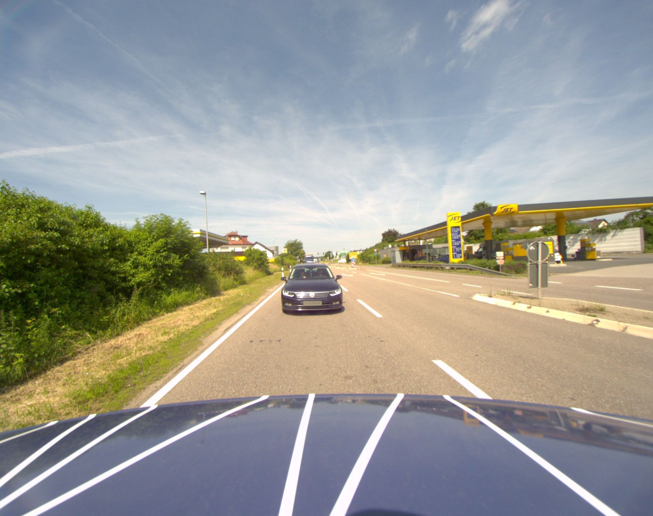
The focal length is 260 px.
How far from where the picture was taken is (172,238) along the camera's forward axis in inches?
427

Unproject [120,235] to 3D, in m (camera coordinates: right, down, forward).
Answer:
(-7.67, -0.84, 9.37)

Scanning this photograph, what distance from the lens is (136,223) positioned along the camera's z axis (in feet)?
37.0

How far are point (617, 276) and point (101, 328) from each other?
79.6 feet

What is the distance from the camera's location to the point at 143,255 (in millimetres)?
9787

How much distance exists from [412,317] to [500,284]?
400 inches

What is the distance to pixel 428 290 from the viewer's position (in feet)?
43.0

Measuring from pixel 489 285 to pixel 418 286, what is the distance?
347 cm

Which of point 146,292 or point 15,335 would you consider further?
point 146,292

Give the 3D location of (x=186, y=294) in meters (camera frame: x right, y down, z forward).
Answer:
(-6.22, 1.61, 11.24)

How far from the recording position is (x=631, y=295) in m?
9.83

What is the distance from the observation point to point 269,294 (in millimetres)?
13722

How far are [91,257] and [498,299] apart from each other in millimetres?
12918

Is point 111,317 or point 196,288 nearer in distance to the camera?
point 111,317

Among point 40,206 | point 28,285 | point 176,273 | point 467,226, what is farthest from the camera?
point 467,226

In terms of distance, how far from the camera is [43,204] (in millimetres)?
6367

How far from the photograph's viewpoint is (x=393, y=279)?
20647 mm

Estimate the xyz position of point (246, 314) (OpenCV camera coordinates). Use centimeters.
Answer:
(-266, 188, 847)

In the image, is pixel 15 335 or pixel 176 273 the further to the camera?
pixel 176 273

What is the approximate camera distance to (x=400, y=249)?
174 feet

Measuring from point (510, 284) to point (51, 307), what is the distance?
18.1m

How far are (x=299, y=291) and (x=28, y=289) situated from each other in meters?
6.09

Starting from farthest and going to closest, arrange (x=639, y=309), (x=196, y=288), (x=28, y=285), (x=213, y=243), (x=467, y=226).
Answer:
(x=213, y=243), (x=467, y=226), (x=196, y=288), (x=639, y=309), (x=28, y=285)
